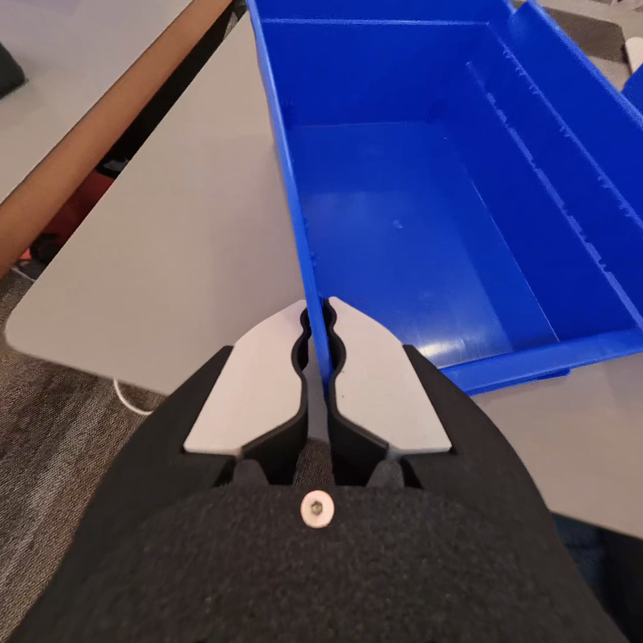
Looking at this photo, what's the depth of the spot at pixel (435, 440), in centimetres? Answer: ~6.5 centimetres
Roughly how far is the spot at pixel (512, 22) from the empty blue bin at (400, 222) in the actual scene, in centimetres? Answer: ~16.6 centimetres
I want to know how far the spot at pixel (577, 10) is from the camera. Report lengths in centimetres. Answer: ~42.7 centimetres
